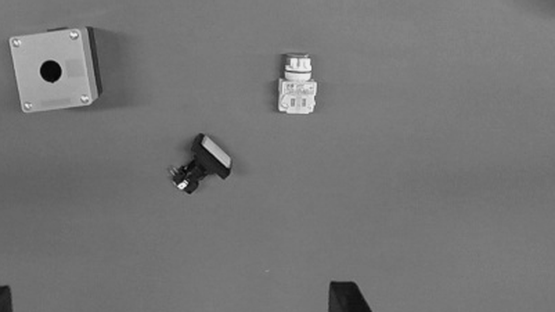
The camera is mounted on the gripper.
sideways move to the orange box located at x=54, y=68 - Left: 14.3 centimeters.
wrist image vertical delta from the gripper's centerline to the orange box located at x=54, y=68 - Up: 5.4 centimeters.
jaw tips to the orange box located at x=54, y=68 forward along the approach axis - 37.8 centimeters.
